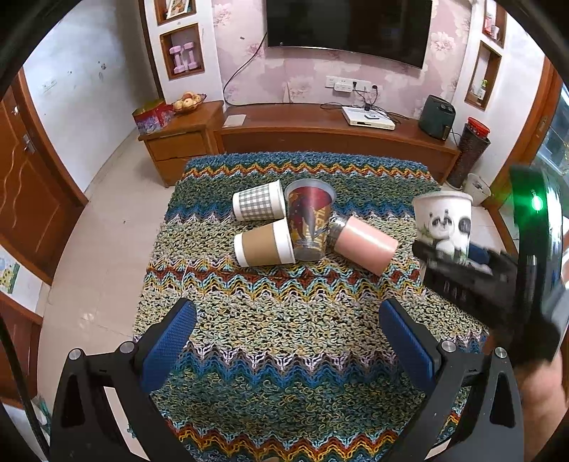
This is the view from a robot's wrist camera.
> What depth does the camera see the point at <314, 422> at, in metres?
about 0.2 metres
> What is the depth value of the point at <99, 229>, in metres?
about 1.2 metres
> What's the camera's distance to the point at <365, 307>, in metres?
about 0.3 metres
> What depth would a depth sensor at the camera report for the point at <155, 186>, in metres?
about 1.4 metres
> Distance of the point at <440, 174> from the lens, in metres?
about 1.4 metres
